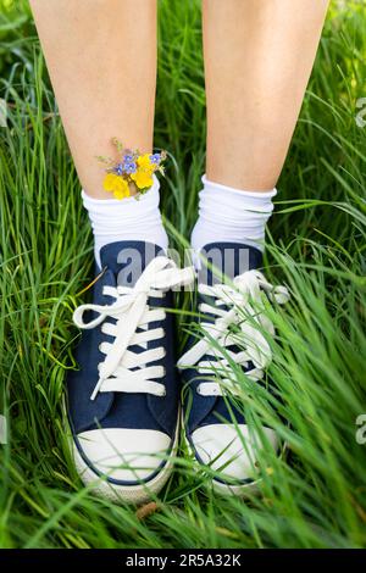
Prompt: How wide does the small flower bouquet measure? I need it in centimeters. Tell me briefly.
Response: Probably around 5.9 cm.

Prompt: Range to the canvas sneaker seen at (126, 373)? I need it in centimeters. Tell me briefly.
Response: About 91.5 cm.

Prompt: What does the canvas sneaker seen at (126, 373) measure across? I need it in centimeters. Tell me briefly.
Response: Around 9.5 cm, I'd say.

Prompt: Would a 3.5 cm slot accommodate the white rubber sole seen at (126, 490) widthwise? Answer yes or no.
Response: No.

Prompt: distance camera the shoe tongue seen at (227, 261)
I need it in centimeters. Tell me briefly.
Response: Somewhere near 95.3 cm.

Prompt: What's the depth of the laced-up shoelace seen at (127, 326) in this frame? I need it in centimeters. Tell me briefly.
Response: The laced-up shoelace seen at (127, 326) sits about 92.3 cm away.

